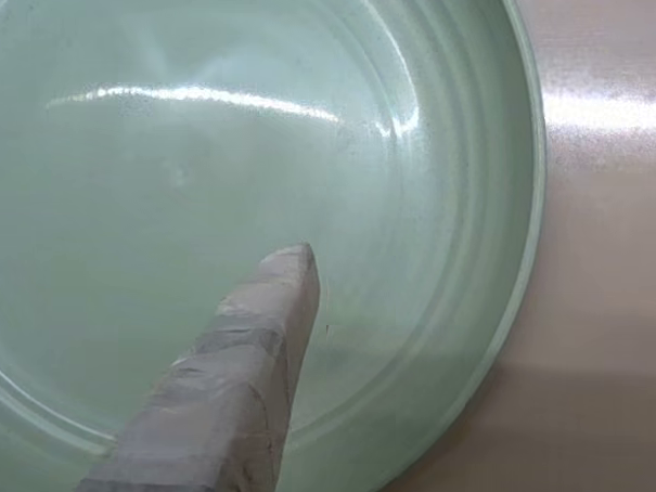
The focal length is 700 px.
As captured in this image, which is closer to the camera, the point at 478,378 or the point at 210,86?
the point at 478,378

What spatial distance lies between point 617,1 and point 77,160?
163 mm

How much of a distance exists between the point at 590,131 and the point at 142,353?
14.5cm

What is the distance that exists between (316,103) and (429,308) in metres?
0.07

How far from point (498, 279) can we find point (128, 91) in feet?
0.40

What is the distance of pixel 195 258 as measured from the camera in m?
0.22

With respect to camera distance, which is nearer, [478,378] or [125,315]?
[478,378]

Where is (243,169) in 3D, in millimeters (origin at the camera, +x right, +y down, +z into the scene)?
(-23, -22, 216)

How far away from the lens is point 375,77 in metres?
0.21

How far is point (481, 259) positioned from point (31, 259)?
0.13 metres

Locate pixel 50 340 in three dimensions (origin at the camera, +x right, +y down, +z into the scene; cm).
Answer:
(-7.9, 2.8, 22.3)

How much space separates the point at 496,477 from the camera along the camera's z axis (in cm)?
19.4

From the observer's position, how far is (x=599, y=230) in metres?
0.19

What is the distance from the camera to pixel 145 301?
0.22 m

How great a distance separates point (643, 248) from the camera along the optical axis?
0.19 metres

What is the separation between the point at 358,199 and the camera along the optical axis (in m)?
0.21

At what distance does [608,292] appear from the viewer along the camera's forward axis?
18.9cm

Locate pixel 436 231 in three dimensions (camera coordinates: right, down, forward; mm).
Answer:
(32, -4, 201)

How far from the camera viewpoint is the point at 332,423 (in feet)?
0.66

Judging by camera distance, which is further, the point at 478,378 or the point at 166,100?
the point at 166,100
